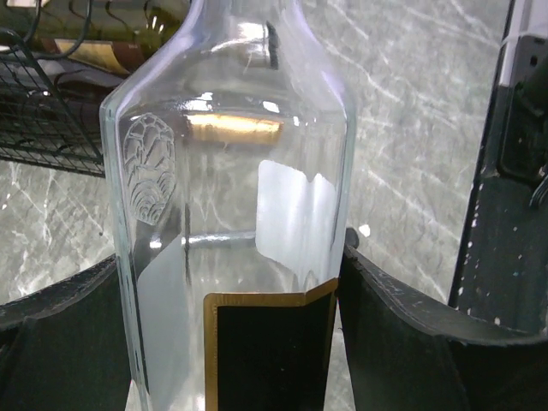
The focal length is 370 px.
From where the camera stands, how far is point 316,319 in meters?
0.09

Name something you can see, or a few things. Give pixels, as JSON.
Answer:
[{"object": "clear glass bottle", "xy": [233, 197]}]

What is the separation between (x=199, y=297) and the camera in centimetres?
8.6

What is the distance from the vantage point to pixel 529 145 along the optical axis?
33.5 cm

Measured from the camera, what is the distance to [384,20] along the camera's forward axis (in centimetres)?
43.8

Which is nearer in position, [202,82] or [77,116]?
[202,82]

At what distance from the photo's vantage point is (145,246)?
0.279 ft

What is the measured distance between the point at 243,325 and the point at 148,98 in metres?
0.06

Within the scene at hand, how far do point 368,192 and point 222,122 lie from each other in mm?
258

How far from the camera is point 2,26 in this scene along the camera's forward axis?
33.1 centimetres

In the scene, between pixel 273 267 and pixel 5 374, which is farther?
pixel 273 267

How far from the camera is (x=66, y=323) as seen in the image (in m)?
0.08

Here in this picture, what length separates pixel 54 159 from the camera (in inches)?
12.98

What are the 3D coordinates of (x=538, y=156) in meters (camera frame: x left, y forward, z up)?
(-0.231, 0.328, 0.043)

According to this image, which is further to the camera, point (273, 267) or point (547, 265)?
point (547, 265)

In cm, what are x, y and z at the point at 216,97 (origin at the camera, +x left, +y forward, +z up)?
(1.2, 7.8, 2.3)

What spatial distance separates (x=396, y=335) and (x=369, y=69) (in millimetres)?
363

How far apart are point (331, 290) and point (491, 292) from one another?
236mm
